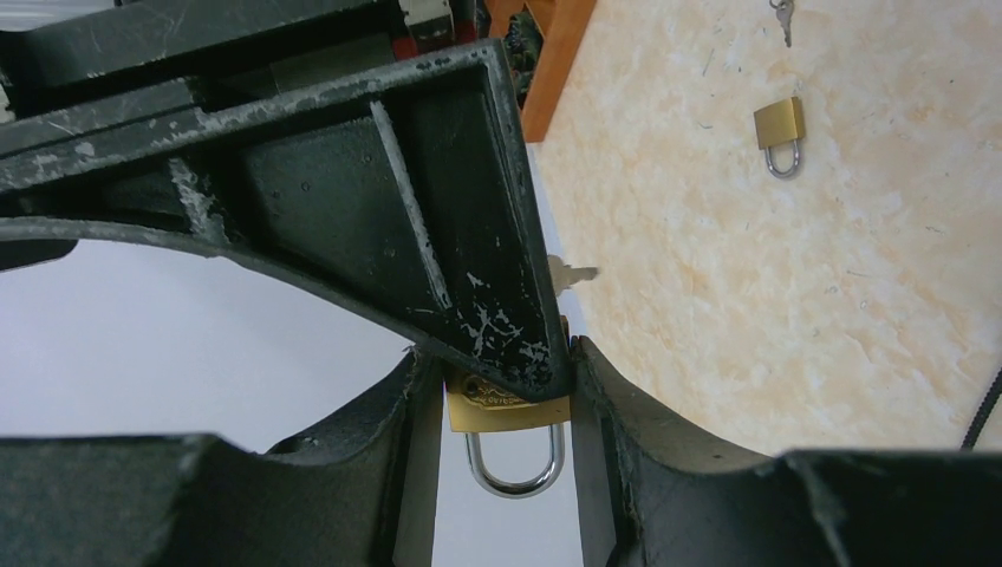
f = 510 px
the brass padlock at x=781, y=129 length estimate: 2.2 inches.
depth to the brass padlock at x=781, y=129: 15.2 inches.
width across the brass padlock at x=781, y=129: 1.3 inches.
